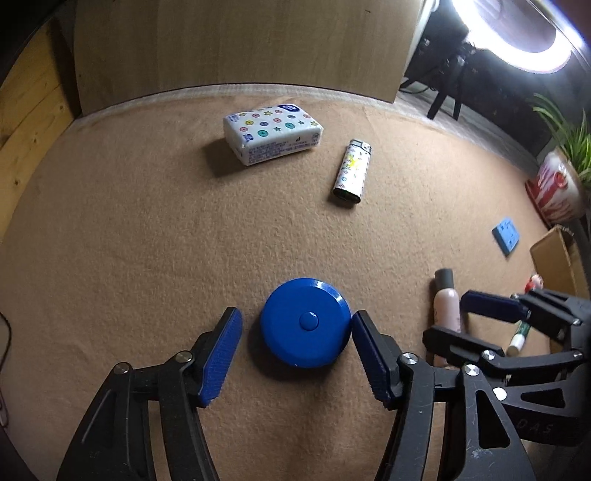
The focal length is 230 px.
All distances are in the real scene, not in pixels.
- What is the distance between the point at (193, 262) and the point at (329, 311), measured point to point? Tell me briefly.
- ~3.5 inches
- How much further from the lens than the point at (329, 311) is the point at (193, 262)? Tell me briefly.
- The point at (193, 262) sits 0.9 inches further back.
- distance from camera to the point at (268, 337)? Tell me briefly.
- The camera is 4.3 inches from the point at (268, 337).
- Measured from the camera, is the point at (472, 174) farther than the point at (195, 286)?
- yes
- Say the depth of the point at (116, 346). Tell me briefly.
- Looks like 4.0 inches.
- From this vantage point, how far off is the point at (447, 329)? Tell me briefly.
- Its depth is about 4.3 inches.
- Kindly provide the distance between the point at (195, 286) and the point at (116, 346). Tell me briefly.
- My estimate is 2.8 inches.
